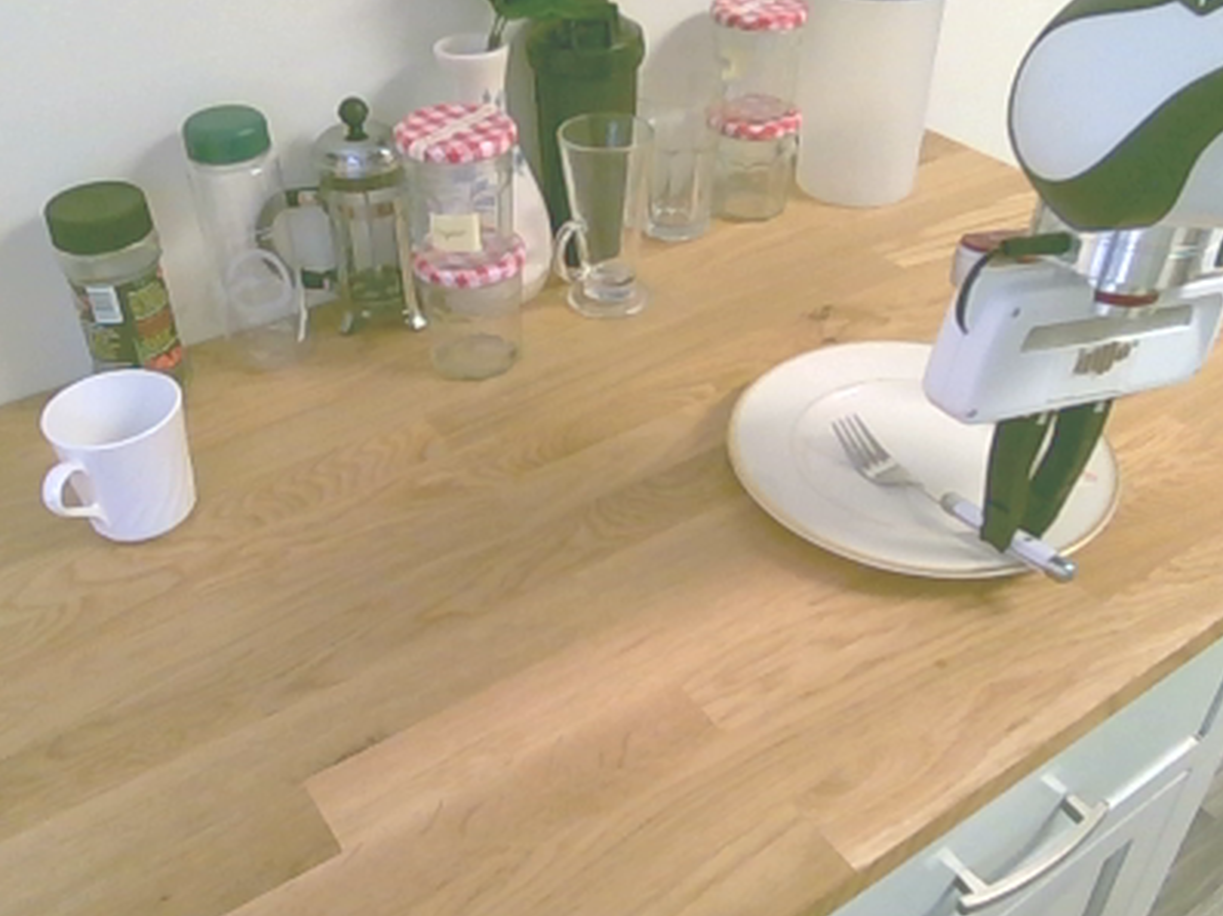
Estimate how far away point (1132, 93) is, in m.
0.454
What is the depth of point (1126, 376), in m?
0.667
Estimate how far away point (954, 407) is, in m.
0.615
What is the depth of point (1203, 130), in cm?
43.8
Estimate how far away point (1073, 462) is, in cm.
69.4
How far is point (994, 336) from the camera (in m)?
0.599
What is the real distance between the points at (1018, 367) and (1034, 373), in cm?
1.4
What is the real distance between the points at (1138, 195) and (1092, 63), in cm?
5.4
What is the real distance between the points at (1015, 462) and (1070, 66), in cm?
26.6
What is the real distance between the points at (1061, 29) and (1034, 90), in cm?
2.5
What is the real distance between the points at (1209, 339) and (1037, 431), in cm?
12.2
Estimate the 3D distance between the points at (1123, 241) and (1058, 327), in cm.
5.4
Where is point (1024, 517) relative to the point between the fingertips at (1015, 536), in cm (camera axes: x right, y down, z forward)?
-0.3, -1.3, -2.5
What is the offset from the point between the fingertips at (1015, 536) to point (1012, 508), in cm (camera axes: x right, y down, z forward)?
-1.1, -1.8, -2.6
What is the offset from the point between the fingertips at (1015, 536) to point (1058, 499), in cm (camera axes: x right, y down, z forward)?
1.9, -2.3, -1.7
